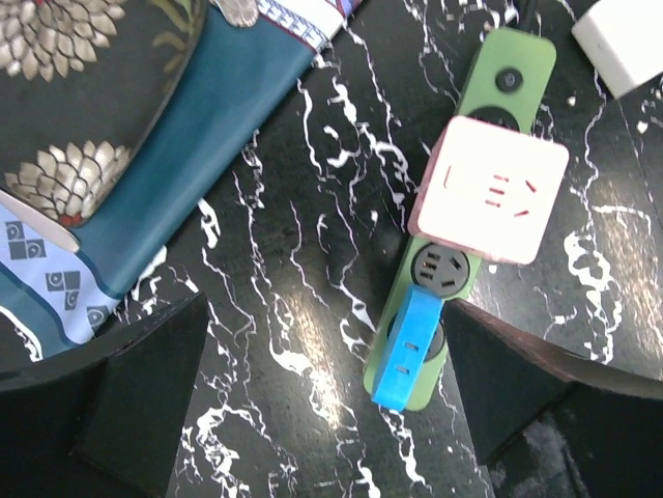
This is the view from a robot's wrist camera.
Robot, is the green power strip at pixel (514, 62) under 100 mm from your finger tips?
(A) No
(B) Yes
A
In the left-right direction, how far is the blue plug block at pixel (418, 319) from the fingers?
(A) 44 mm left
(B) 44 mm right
B
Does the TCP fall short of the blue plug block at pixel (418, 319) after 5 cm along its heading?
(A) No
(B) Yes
A
